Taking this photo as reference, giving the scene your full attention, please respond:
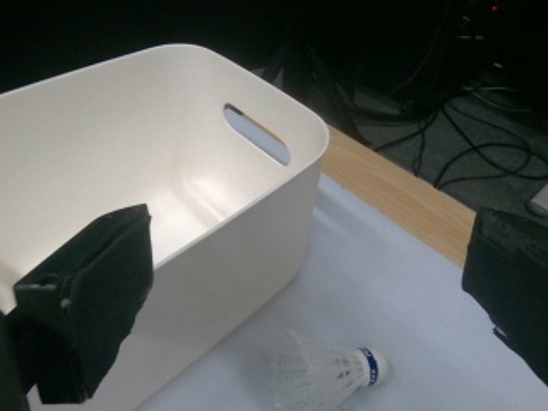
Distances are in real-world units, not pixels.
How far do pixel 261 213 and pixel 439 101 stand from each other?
1.601 meters

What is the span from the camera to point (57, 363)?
6.2 cm

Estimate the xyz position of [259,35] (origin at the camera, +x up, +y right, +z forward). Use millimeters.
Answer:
(645, -55, 1403)

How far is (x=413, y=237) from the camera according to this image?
36.2cm

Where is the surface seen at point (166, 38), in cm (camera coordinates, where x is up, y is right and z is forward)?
(54.5, -34.9, 120.5)

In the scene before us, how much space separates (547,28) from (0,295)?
5.723 ft

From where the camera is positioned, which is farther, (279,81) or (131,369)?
(279,81)

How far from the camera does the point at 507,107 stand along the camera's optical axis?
159.7 cm

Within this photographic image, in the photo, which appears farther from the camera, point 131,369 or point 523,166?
point 523,166

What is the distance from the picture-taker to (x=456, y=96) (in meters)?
1.663

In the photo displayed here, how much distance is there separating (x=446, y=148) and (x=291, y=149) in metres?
1.330

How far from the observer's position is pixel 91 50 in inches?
42.76

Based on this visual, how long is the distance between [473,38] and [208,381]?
5.389ft

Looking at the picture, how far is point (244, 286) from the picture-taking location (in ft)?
0.808

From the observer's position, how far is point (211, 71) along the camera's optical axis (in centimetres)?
30.2

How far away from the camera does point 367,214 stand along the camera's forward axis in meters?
0.380

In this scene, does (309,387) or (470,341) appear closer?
(309,387)

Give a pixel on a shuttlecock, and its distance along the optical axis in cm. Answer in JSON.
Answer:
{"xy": [322, 369], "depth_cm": 23.6}
